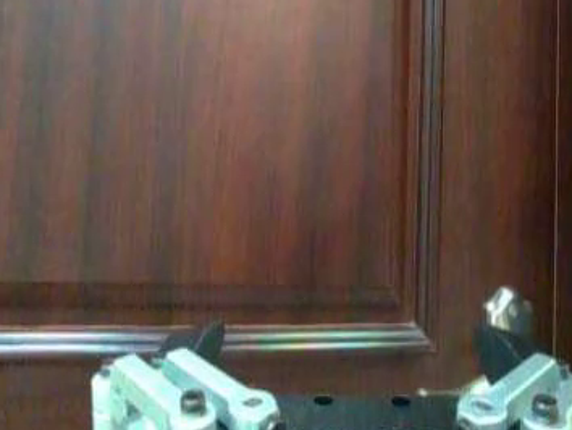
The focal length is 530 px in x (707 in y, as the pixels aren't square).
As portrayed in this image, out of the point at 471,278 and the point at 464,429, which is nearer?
the point at 464,429

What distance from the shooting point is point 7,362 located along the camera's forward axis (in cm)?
42.1

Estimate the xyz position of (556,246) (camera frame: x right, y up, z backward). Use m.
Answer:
(0.244, -0.021, -0.460)

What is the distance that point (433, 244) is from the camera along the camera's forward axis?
45.9 centimetres

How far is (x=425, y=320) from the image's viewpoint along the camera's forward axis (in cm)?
45.8

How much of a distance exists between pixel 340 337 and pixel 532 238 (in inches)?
7.41

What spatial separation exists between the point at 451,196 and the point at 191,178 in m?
0.225

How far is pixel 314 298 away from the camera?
45.1cm

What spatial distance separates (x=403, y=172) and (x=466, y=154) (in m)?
0.060

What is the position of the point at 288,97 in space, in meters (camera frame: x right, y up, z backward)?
(0.003, 0.076, -0.446)

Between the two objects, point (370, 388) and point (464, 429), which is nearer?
point (464, 429)

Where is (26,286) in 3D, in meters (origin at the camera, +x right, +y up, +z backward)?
(-0.200, -0.041, -0.429)

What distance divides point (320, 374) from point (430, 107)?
19.7 centimetres

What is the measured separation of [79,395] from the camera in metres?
0.426

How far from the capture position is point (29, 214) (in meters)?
0.428

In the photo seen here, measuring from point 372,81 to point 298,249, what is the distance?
0.416 feet

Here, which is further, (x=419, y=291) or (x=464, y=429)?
(x=419, y=291)

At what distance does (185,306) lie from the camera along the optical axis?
44.1 cm

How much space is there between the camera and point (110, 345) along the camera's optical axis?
16.87 inches

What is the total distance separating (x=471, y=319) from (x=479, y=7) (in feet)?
0.692

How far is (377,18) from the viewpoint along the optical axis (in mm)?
451
